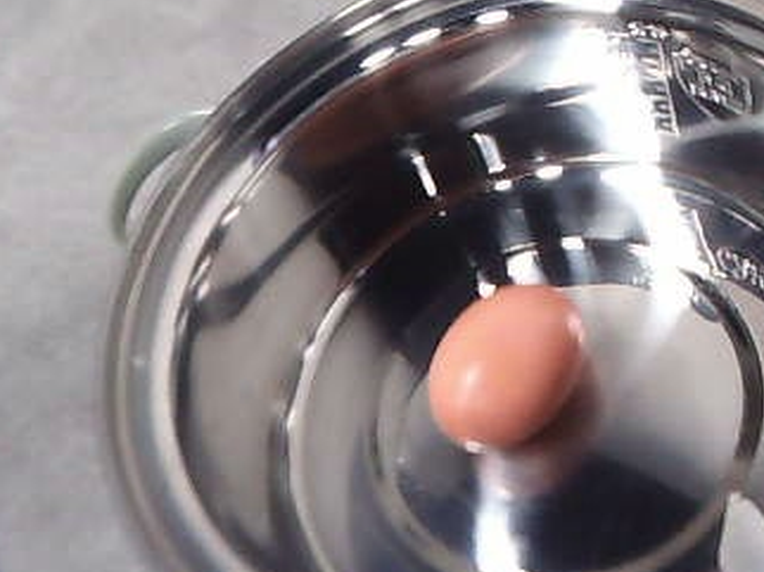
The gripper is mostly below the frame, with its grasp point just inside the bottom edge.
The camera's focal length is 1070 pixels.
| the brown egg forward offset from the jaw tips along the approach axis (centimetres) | 18.4 |
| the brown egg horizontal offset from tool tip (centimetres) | 4.2 right |
